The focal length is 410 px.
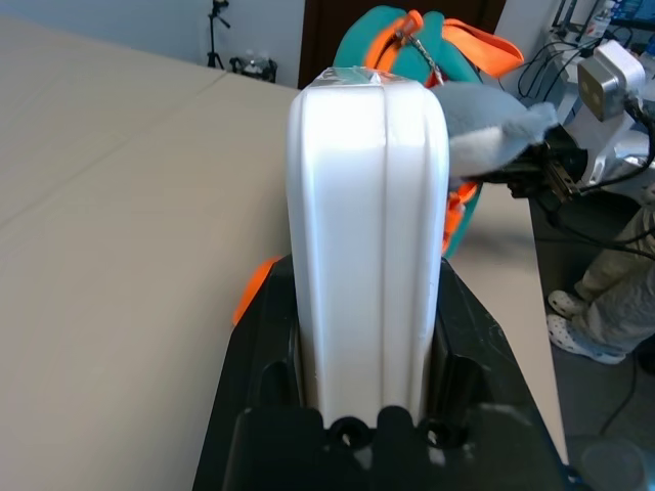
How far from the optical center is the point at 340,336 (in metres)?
0.09

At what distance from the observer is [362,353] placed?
8.8cm

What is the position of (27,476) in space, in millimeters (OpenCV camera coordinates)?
(-197, 149, 263)

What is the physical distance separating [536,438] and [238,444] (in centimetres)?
4.5

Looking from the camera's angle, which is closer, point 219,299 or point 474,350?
point 474,350

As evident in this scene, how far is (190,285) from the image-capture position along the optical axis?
401 mm

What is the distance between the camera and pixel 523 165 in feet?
1.22

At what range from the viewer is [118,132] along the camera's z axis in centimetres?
57.2

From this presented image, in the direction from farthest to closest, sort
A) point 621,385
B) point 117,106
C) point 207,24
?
point 207,24, point 621,385, point 117,106

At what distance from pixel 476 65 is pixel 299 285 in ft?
1.04

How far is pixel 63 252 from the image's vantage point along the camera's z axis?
0.40m

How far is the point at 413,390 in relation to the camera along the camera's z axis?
91mm

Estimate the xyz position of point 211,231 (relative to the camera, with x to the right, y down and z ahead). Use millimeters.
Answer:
(-133, -19, 461)

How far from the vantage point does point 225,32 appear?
2169 millimetres

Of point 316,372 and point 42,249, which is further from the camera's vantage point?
point 42,249

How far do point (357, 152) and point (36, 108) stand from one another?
68.3 centimetres

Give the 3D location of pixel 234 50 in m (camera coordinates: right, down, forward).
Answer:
(-0.517, -1.094, 2.221)

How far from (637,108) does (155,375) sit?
445 mm

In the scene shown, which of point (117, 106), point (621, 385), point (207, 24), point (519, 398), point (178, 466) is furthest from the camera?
point (207, 24)

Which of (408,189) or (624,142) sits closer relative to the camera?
(408,189)

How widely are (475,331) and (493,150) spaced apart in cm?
22.6

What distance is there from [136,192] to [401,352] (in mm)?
477

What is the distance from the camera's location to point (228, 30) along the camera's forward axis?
2.16 meters
